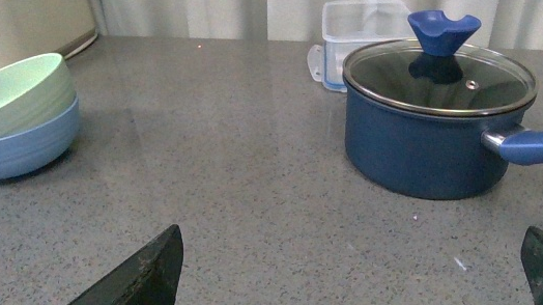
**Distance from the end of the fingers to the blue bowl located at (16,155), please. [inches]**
14 inches

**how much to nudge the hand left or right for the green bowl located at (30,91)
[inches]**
left 10 inches

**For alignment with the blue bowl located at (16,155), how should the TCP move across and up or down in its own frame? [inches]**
left 10 inches; down 5 inches

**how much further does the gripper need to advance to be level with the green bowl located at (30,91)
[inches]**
10 inches

